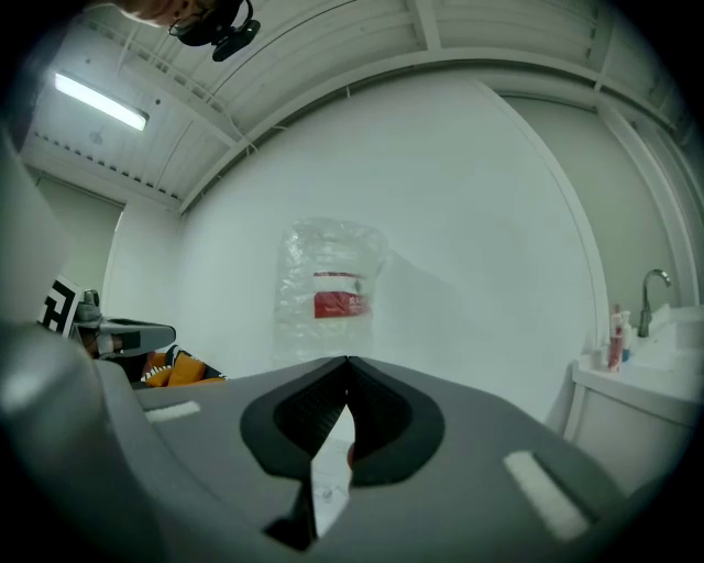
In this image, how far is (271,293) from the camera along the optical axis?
0.866 meters

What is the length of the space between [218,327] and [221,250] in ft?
2.140

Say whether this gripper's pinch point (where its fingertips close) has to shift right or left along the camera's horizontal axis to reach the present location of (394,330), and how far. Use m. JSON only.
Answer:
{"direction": "right", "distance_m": 0.174}

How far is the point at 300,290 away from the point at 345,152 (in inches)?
35.58

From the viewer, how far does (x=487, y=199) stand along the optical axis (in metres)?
0.507

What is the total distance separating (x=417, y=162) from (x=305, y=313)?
80.4 cm

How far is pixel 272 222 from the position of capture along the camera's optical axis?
985 mm

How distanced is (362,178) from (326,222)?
48.3cm

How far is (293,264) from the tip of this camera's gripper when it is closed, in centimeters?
36.4

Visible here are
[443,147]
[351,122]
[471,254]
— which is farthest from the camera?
[351,122]

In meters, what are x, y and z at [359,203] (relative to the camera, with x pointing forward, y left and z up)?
(0.741, -0.053, 0.334)

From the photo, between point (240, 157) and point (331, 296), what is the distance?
231.1cm

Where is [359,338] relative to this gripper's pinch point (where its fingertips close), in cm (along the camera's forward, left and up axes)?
(28.8, -3.5, -10.2)

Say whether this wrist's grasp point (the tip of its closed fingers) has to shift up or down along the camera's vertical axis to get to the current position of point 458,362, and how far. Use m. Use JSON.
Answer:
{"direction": "down", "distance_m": 0.234}

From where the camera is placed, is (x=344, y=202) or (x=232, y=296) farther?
(x=232, y=296)

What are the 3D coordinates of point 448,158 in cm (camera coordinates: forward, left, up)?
(60.0, -45.7, 53.2)

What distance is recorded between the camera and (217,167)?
1.579 metres

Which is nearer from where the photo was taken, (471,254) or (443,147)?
(471,254)

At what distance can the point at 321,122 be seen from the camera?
1.057m

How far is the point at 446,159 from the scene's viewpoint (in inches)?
23.77

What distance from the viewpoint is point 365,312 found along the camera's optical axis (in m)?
0.417

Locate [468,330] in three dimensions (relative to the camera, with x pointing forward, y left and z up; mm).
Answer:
(466, -397, -182)

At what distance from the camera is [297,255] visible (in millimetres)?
434

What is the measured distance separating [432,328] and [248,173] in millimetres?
1966

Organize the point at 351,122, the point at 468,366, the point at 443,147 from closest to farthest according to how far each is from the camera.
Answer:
the point at 468,366
the point at 443,147
the point at 351,122

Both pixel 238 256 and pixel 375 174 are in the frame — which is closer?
pixel 375 174

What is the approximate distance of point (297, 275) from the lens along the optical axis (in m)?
0.413
